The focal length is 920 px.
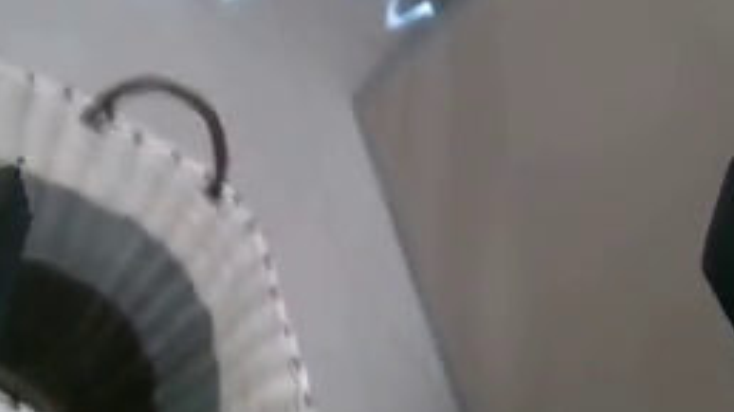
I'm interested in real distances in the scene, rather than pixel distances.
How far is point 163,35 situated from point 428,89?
45.5cm

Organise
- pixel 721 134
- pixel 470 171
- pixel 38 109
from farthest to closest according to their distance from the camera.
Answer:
pixel 470 171 > pixel 721 134 > pixel 38 109

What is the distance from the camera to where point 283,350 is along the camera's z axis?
2.744ft

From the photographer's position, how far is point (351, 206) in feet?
5.107

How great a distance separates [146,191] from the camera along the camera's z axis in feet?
3.006

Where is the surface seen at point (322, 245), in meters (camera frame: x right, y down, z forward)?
(-0.075, 0.064, 1.484)

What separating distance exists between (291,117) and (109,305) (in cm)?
61.2

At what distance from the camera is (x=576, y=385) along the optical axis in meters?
1.282

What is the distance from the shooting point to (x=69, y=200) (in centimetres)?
95.4

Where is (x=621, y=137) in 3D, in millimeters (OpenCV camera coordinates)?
(338, -91, 1259)

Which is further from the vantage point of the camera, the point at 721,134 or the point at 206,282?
the point at 721,134

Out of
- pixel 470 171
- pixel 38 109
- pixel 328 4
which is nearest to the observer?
pixel 38 109

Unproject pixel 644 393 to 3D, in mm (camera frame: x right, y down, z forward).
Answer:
(354, 242, 1206)

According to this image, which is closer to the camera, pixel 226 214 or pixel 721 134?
pixel 226 214

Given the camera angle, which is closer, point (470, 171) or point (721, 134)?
point (721, 134)

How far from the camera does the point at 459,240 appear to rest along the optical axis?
1.470m

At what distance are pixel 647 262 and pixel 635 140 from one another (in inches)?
6.37

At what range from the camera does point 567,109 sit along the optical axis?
1.329 meters

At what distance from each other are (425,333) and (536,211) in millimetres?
282

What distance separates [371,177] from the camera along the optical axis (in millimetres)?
1616

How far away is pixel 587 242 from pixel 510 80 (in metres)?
0.286

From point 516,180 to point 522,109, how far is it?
0.107 meters

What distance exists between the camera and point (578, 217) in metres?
1.303
